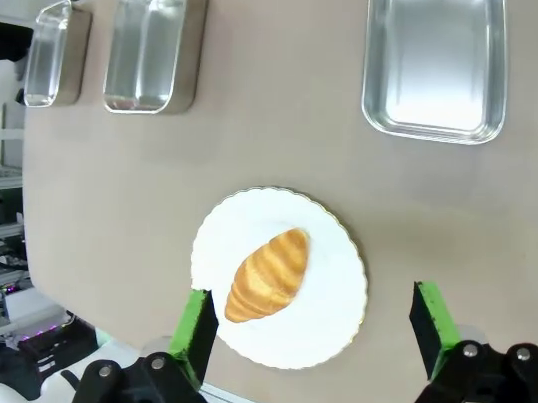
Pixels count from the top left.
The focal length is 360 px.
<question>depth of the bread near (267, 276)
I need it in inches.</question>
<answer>It's roughly 15in from the lens.</answer>
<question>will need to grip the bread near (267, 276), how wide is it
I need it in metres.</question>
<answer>I'd say 0.07m.</answer>
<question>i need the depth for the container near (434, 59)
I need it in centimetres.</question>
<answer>Estimated at 33cm.</answer>
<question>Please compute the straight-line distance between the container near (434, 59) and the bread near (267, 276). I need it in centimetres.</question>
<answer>About 29cm apart.</answer>
